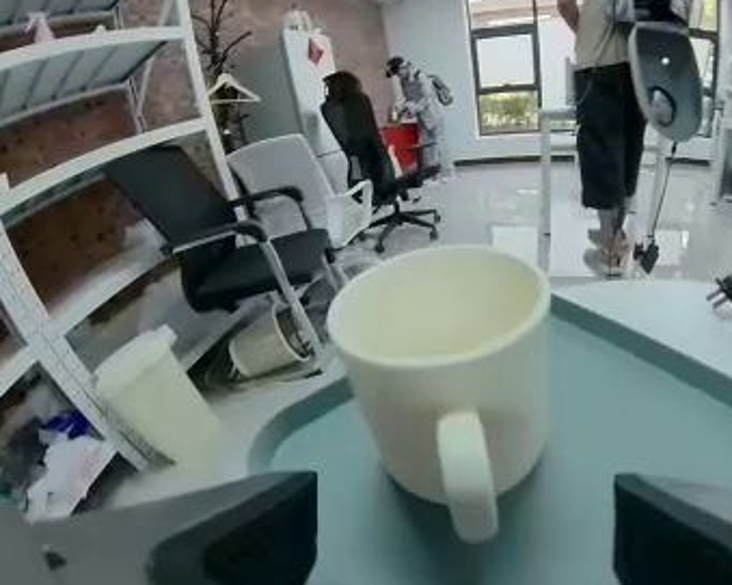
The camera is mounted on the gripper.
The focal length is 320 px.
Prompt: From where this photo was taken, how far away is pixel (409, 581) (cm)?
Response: Its depth is about 10.4 cm.

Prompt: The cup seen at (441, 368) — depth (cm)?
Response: Roughly 8.5 cm.

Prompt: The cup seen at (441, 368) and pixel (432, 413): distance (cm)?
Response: It comes to 1.9 cm.

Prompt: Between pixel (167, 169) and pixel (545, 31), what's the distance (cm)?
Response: About 475.0 cm, straight-line.

